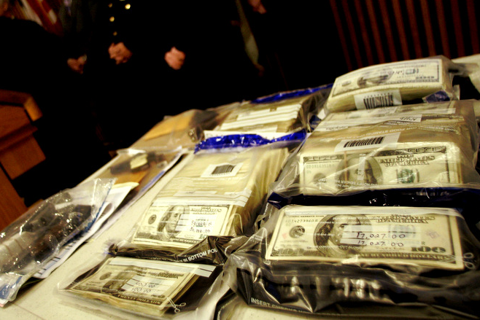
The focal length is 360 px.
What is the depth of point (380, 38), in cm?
122.2
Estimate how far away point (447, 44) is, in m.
1.136
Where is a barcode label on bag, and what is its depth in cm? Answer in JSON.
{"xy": [368, 142], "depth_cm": 39.5}
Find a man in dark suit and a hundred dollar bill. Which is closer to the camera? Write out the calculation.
Man in dark suit: at (29, 75), depth ~ 141.3 cm
Hundred dollar bill: at (368, 236), depth ~ 32.3 cm
Comparison: 32.3 < 141.3
Closer to the camera: hundred dollar bill
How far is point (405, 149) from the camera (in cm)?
37.0
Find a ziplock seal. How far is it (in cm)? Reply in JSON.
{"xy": [245, 141], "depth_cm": 57.8}
